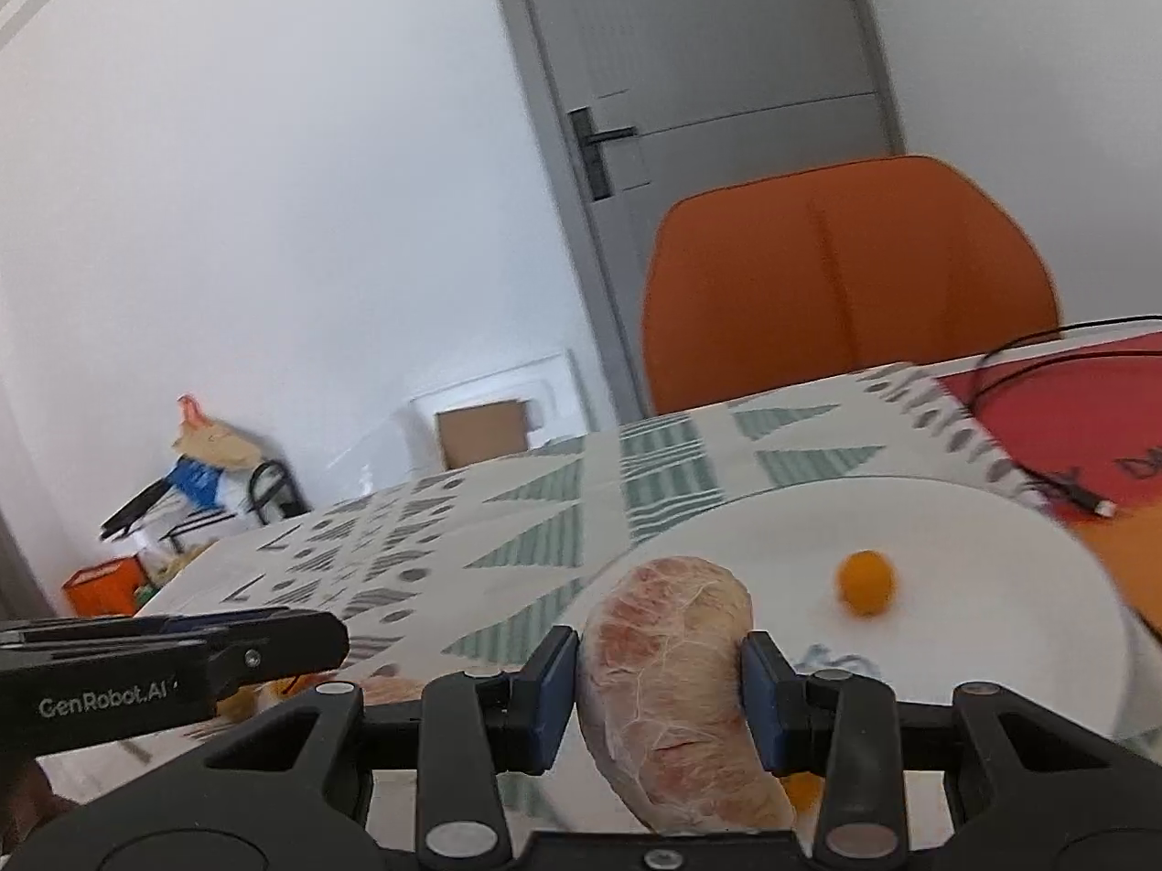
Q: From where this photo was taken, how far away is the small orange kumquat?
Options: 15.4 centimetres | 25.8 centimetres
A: 25.8 centimetres
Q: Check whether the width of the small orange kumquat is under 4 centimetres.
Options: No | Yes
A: Yes
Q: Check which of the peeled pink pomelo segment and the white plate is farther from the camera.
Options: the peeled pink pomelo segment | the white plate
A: the white plate
